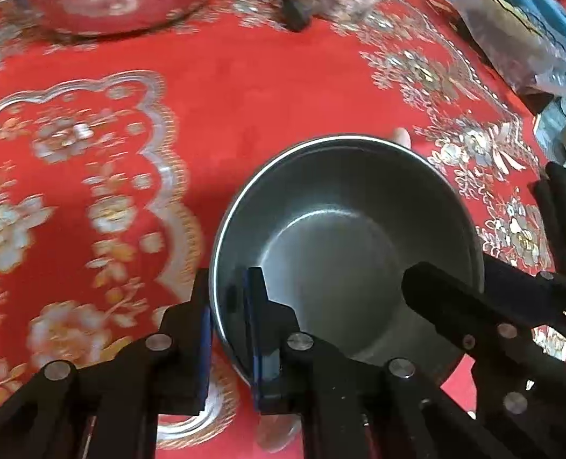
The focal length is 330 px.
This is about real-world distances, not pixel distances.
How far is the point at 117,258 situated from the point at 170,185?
2.29 inches

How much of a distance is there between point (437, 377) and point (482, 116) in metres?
0.335

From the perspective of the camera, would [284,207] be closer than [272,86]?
Yes

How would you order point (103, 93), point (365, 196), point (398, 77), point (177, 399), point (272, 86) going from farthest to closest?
point (398, 77) > point (272, 86) > point (103, 93) > point (365, 196) > point (177, 399)

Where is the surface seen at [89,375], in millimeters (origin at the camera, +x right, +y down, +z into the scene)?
(-46, 38, 66)

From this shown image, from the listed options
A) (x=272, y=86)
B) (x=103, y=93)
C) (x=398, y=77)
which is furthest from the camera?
(x=398, y=77)

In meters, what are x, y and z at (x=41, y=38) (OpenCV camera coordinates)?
(-0.250, -0.200, 0.237)

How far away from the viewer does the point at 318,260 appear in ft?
0.480

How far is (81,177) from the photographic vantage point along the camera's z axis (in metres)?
0.188

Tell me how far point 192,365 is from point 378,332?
93 mm

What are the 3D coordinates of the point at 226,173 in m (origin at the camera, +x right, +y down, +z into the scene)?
(-0.037, -0.037, 0.214)

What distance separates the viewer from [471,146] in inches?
11.35

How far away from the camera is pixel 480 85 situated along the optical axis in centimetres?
36.1

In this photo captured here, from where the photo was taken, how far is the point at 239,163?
0.220m

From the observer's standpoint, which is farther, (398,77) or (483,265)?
(398,77)

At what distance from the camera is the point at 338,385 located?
0.225 ft

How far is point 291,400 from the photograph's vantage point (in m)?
0.073

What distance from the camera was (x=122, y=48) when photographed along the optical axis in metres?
0.249

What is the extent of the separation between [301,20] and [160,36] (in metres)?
0.147

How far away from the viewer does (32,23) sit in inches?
9.73

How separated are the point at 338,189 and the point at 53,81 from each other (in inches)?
10.14

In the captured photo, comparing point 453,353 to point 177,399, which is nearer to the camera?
point 177,399

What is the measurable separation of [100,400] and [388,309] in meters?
0.121
